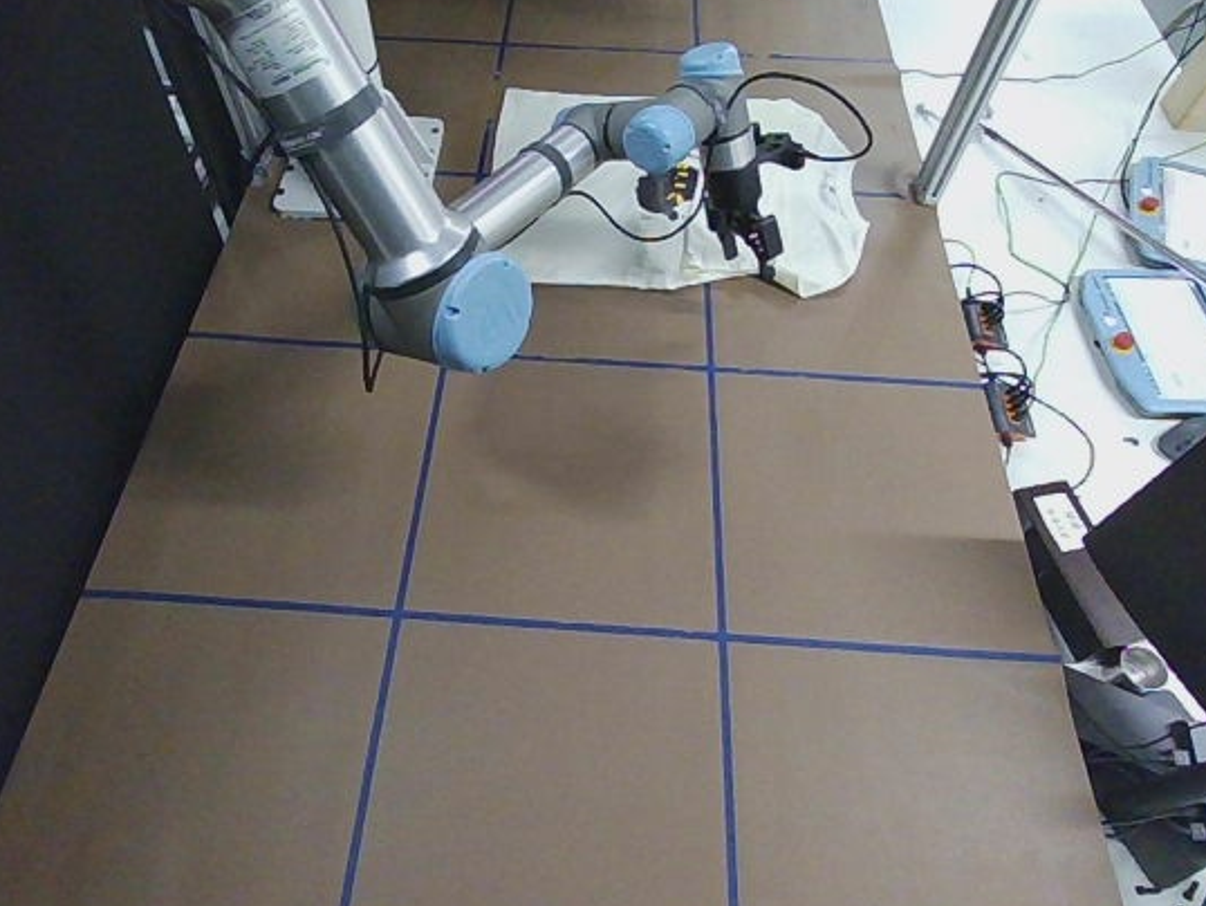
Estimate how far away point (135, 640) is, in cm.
100.4
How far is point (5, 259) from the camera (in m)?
0.909
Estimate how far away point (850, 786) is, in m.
0.911
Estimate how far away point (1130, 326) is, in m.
1.370
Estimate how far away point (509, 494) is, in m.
1.115
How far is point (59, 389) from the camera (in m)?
1.031
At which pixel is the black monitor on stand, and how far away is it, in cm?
(1162, 608), 92.7 cm
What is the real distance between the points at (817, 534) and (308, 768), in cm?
68.0
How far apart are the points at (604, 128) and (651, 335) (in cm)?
34.7
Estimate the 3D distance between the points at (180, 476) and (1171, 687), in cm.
131.4
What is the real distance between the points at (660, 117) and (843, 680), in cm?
69.7
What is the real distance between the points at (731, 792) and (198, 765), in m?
0.592
